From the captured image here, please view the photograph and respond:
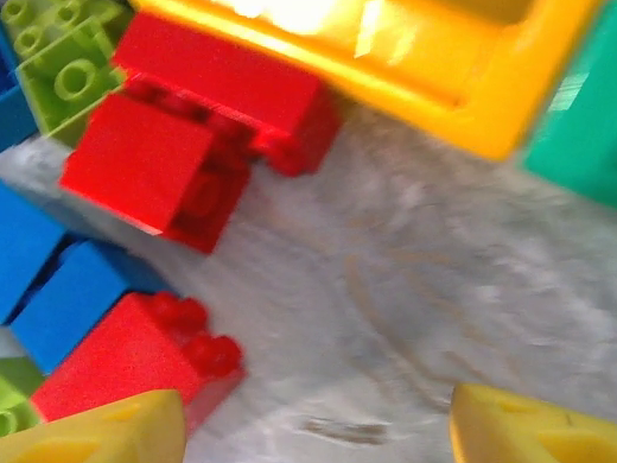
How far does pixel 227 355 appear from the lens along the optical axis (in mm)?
127

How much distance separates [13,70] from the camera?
0.155m

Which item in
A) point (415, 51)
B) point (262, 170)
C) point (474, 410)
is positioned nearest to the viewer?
point (474, 410)

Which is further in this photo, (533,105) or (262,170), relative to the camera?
(262,170)

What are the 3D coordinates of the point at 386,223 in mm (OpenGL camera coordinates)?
(24, 2, -141)

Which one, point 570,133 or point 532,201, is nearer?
point 570,133

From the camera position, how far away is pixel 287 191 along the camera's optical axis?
0.151 m

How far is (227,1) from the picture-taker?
0.127 meters

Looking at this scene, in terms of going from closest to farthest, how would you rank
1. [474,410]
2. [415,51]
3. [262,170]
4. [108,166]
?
[474,410]
[415,51]
[108,166]
[262,170]

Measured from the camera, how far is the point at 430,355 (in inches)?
5.13

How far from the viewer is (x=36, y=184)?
0.172 metres

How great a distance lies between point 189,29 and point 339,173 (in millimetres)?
62

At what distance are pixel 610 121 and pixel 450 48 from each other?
0.037m

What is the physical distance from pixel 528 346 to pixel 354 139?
8.0 centimetres

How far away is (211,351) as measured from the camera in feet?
0.391

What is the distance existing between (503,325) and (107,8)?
0.163 metres

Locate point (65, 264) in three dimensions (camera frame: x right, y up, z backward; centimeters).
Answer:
(-6.5, -0.9, -12.5)

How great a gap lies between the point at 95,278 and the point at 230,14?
0.262ft

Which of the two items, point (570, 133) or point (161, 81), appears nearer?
point (570, 133)

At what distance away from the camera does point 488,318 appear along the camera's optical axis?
129 millimetres

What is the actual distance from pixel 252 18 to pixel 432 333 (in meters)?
0.101

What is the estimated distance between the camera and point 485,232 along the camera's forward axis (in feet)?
0.442

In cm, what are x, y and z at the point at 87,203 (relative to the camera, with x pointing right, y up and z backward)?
(-7.9, 1.0, -16.5)
